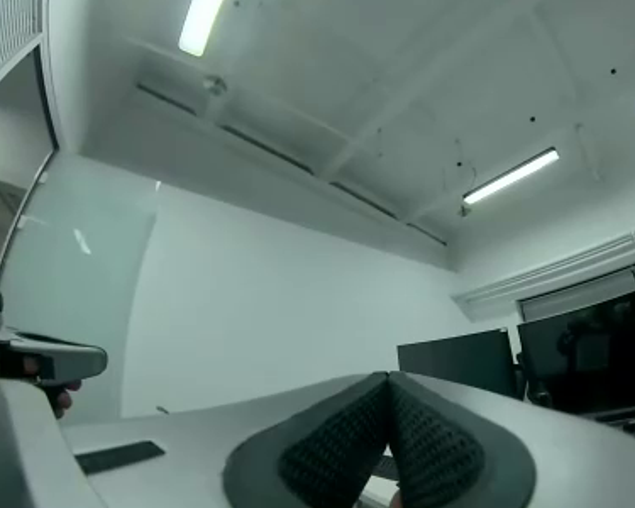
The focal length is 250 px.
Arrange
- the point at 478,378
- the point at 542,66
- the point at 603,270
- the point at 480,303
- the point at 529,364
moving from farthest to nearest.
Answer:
the point at 480,303 > the point at 603,270 > the point at 542,66 > the point at 478,378 > the point at 529,364

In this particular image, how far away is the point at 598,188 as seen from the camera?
2.08 m

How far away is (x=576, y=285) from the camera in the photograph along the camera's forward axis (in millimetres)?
2466

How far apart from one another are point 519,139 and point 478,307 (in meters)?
2.78

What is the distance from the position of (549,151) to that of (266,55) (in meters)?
2.94

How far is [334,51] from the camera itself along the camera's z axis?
197.7 cm

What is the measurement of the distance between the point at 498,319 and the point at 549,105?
10.624ft

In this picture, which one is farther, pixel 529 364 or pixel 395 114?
pixel 395 114

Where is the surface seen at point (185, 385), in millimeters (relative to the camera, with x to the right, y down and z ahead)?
(-968, 908, 1706)

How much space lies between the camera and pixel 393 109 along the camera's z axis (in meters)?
2.26

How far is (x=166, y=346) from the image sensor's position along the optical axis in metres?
1.75

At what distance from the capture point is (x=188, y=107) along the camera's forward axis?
2.72 meters

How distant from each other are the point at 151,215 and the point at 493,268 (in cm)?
445.2

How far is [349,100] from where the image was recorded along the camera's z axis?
95.48 inches

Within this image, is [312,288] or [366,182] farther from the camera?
[366,182]

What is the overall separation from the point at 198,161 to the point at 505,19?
3.14 m

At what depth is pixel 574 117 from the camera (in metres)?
1.64

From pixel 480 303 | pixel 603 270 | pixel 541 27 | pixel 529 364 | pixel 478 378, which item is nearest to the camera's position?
pixel 529 364

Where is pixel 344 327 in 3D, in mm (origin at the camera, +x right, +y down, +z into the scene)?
(255, 746, 2539)

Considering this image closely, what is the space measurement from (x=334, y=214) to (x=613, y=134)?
12.868 ft

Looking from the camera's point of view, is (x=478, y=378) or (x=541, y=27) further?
(x=541, y=27)

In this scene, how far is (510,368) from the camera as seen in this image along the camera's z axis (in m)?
0.66

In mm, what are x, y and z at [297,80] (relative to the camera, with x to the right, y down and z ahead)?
(-279, -1712, 2309)
